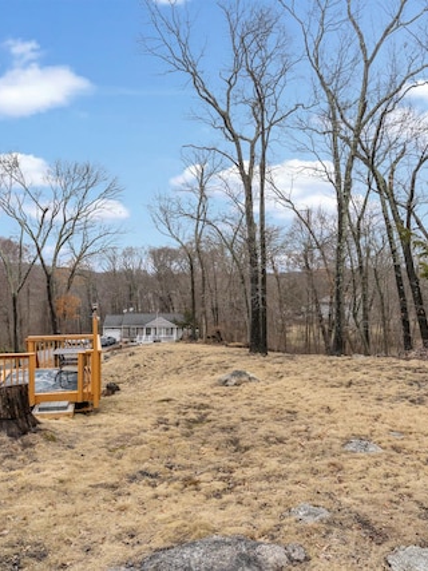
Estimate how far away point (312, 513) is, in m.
3.563
